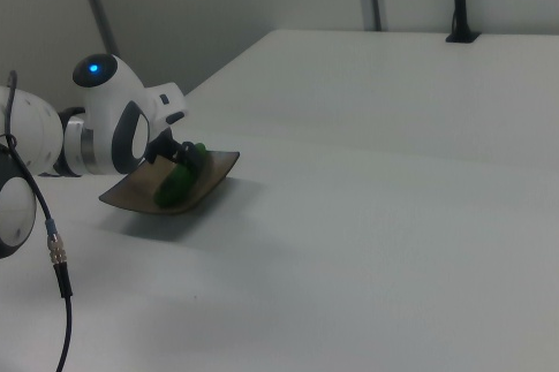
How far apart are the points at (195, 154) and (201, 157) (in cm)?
2.2
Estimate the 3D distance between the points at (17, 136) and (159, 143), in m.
0.45
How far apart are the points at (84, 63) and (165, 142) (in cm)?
22.3
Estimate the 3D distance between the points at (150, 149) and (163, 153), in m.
0.05
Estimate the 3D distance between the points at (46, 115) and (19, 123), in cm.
5.3
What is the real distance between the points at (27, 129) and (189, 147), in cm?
47.9
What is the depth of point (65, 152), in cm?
104.4
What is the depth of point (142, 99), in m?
1.11
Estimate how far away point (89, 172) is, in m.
1.06
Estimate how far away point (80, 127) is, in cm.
104.6
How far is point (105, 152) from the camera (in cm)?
103.4
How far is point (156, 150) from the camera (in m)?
1.23
